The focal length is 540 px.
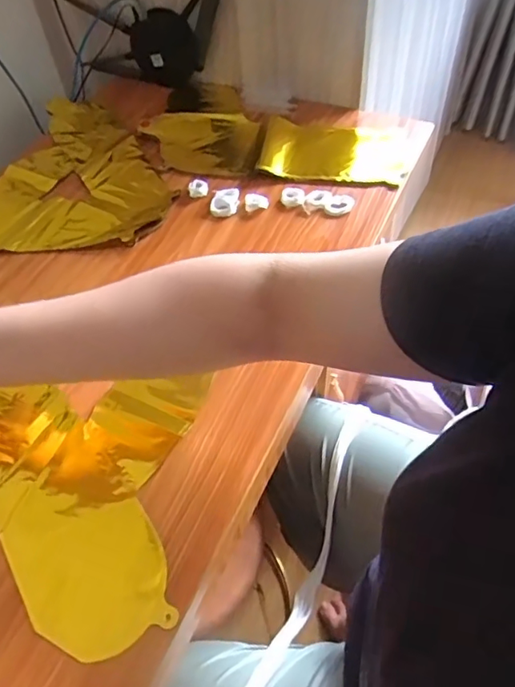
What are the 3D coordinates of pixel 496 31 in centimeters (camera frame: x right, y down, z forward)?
(76.9, -100.7, 175.0)

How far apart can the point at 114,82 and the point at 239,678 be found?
0.92 meters

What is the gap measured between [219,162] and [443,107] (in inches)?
63.06

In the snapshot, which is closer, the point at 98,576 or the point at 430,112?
the point at 98,576

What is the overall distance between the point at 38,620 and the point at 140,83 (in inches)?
32.24

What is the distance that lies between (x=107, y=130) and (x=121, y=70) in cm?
14.6

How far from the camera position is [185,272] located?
0.40 meters

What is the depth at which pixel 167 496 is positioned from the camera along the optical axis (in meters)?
0.48

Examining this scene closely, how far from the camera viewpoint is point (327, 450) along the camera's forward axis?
2.448 ft

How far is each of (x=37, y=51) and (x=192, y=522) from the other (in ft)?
3.06

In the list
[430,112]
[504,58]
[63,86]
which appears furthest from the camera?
[430,112]

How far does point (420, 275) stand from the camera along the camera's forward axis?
12.24 inches

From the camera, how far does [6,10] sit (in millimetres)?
921

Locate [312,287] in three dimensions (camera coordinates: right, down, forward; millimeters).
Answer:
(39, -41, 389)

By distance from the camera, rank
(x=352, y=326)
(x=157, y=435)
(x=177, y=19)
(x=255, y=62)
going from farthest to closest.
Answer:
(x=255, y=62) → (x=177, y=19) → (x=157, y=435) → (x=352, y=326)

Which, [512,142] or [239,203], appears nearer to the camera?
[239,203]

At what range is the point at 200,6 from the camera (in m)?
0.78

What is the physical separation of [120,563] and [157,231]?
38.9cm

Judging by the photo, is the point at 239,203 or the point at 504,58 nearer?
the point at 239,203

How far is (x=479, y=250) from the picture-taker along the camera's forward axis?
0.973ft

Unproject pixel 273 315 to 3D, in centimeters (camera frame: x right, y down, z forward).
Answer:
(1.1, -2.1, 39.9)

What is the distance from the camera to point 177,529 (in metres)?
0.47

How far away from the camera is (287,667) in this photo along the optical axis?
59.1 cm
